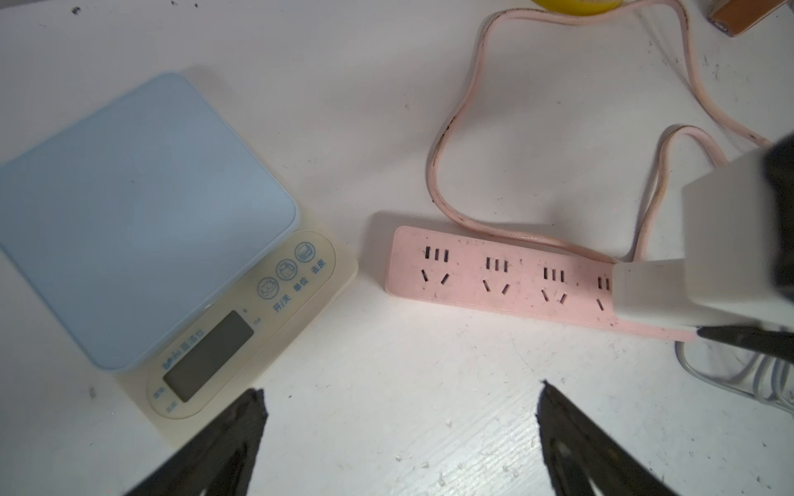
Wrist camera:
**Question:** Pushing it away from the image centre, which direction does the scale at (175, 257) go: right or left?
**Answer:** left

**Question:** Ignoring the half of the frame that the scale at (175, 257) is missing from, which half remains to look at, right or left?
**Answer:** left

